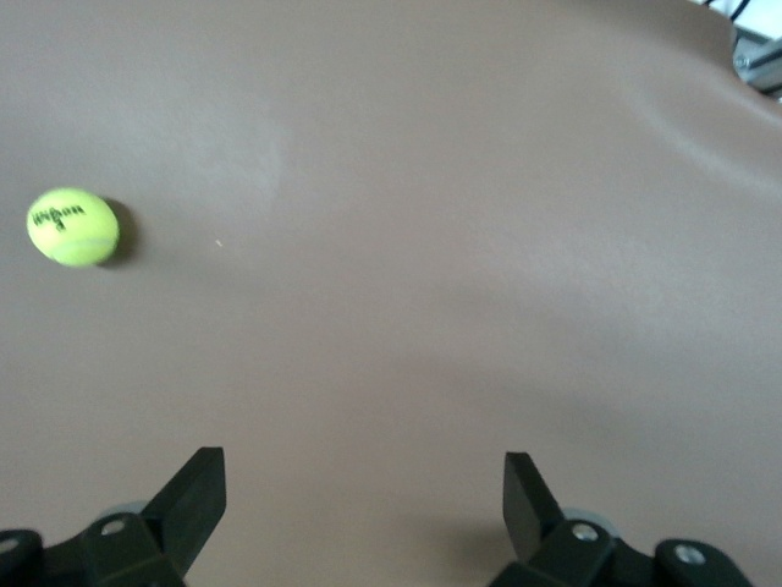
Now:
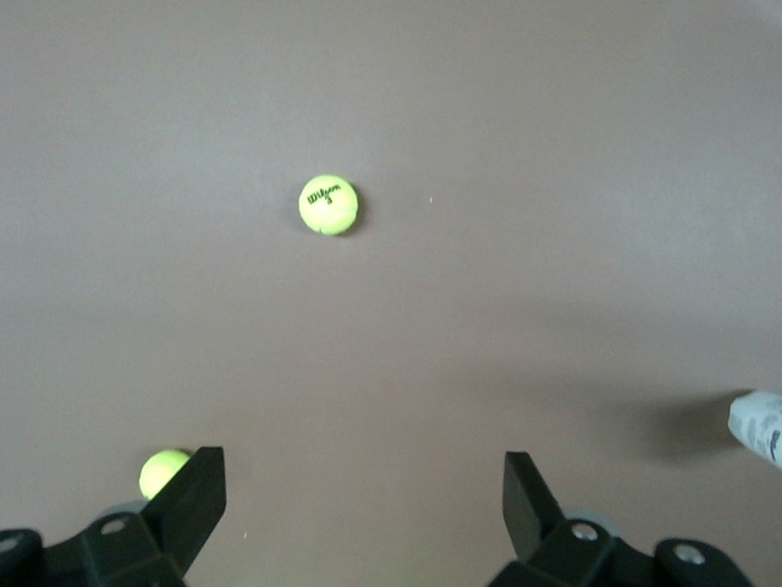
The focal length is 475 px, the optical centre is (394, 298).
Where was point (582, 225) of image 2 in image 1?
[397, 307]
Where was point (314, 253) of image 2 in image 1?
[63, 282]
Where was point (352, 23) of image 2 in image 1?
[146, 0]
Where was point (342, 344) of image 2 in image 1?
[87, 399]
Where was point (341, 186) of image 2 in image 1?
[86, 210]
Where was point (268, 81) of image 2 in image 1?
[22, 48]
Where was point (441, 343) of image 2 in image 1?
[210, 417]
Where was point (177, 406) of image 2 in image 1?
out of view
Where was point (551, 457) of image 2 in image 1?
[326, 568]
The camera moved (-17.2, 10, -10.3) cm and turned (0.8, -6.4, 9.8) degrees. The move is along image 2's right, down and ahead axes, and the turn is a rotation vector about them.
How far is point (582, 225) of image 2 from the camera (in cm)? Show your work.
In image 1: (397, 307)
Lens distortion: small
Without the rotation = (397, 307) rotated by (-0.8, 6.4, -9.8) degrees = (452, 308)
Parallax in x = 452 - 582 = -130 px
Pixels from centre = 452 - 394 = 58 px
Depth = (focal length * move right - pixels from centre * move ahead) / parallax = (475 * (-17.2) - 58 * (-10.3)) / (-130) = (-8170 - (-597.4)) / (-130) = -7572.6 / (-130) = 58.3 cm
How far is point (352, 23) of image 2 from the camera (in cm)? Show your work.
In image 1: (146, 0)
Lens distortion: small
Without the rotation = (146, 0) rotated by (-0.8, 6.4, -9.8) degrees = (169, 64)
Parallax in x = 169 - 352 = -183 px
Pixels from centre = 169 - 394 = -225 px
Depth = (focal length * move right - pixels from centre * move ahead) / parallax = (475 * (-17.2) - (-225) * (-10.3)) / (-183) = (-8170 - 2317.5) / (-183) = -10487.5 / (-183) = 57.3 cm
